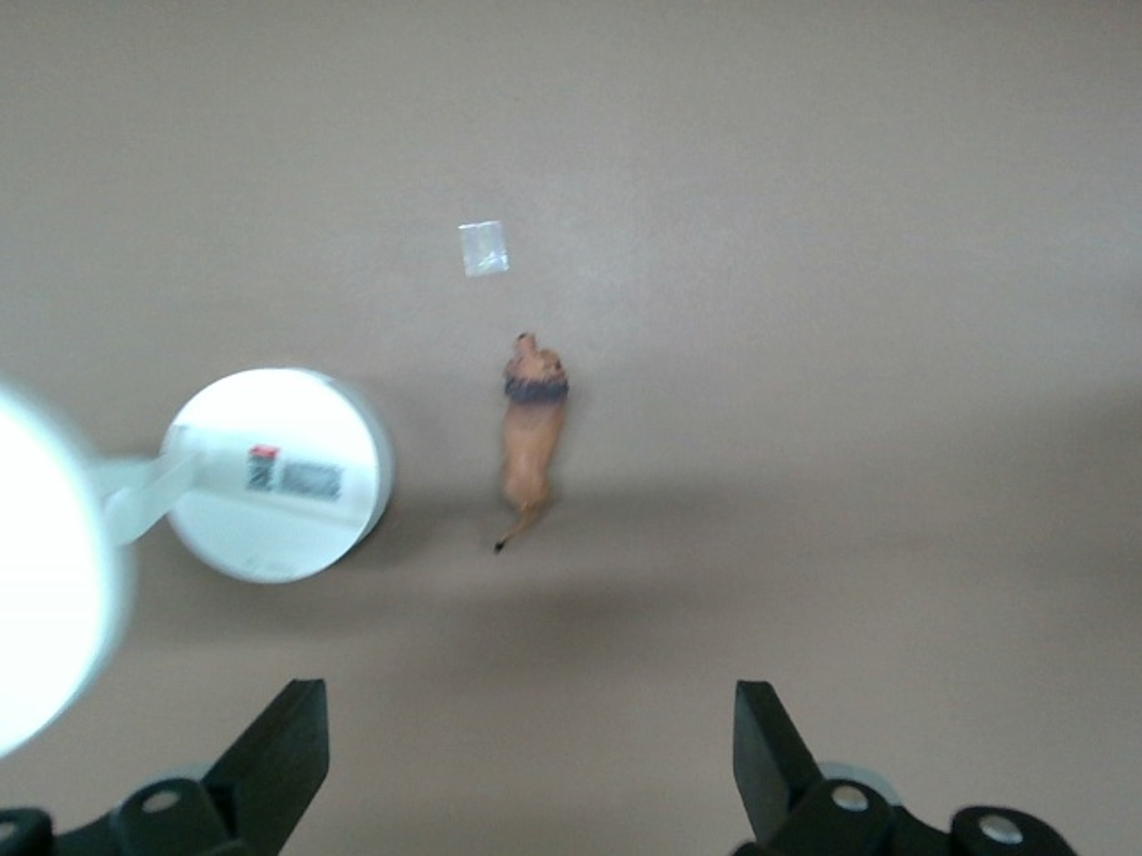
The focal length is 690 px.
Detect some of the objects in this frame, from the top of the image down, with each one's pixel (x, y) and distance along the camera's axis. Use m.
- clear plastic square: [482, 243]; 0.401 m
- brown lion figurine: [536, 380]; 0.338 m
- white desk lamp: [264, 475]; 0.384 m

